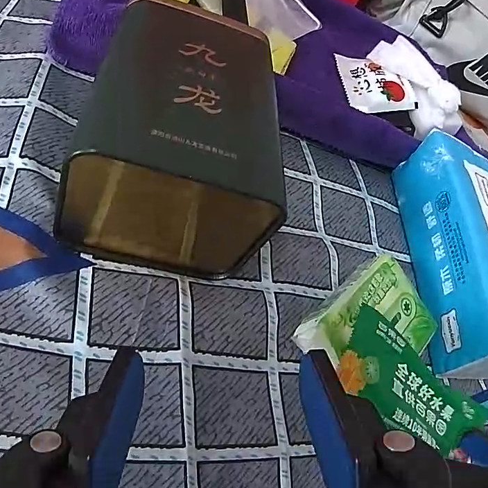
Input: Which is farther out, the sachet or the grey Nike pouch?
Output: the grey Nike pouch
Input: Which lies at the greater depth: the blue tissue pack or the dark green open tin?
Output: the blue tissue pack
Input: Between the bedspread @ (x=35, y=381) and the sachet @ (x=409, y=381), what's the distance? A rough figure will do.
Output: approximately 17 centimeters
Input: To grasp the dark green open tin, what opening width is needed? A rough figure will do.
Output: approximately 7 centimeters
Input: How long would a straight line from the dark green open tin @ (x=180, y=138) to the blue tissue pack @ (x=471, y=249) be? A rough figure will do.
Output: approximately 18 centimeters
